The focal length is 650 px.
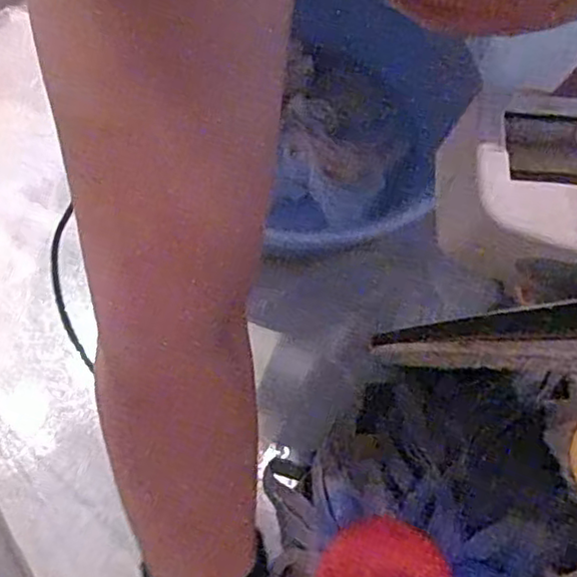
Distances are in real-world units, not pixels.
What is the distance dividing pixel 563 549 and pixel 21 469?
375 mm

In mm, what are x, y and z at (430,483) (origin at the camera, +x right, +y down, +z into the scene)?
(87, 124, 436)

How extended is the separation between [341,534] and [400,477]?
53 mm

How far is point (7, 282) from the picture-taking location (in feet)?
1.73

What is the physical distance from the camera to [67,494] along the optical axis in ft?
1.53

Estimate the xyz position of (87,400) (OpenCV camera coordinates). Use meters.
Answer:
(-0.159, 0.087, 0.495)

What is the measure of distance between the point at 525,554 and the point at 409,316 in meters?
0.19

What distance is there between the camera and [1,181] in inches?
22.28

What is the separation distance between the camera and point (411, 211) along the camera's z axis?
479 mm

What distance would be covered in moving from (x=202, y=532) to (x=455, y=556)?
0.20 metres

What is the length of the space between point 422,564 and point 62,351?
0.30 m

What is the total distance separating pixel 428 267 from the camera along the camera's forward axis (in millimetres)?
548

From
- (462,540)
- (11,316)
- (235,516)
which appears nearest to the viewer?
(235,516)

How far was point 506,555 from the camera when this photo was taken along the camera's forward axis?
434 millimetres

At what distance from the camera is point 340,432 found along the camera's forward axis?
18.08 inches

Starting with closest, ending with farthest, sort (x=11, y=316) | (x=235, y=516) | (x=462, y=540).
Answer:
(x=235, y=516) < (x=462, y=540) < (x=11, y=316)

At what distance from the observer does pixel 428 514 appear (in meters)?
0.42

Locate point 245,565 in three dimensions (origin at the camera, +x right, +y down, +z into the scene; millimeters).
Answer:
(-23, 133, 318)

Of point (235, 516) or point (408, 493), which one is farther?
point (408, 493)

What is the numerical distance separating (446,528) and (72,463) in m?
0.26

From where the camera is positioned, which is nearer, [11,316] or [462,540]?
[462,540]

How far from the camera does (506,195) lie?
23.9 cm
